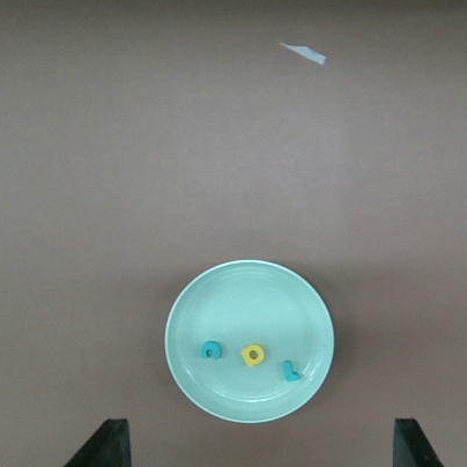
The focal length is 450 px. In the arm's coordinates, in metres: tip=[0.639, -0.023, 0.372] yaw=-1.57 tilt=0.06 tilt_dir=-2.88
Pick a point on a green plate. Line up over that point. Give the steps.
Green plate: at (247, 301)
Going straight down, the gripper lands at: (277, 269)
Error right in the image ≈ -0.037 m
Error up in the image ≈ -0.041 m
Image right, in the arm's axes = (cos(yaw), sin(yaw)) = (cos(-1.57), sin(-1.57)) = (0.001, -1.000)
Image up, in the arm's axes = (-sin(yaw), cos(yaw)) = (1.000, 0.001)
Move = error right * image right + error up * image up = -0.037 * (0.001, -1.000) + (-0.041) * (1.000, 0.001) = (-0.041, 0.037) m
Goal = tip + move = (0.639, -0.023) + (-0.041, 0.037) = (0.598, 0.014) m
Distance to move = sqrt((-0.041)^2 + 0.037^2) = 0.055 m
Already lined up (within 0.02 m)? 0.055 >= 0.02, so no
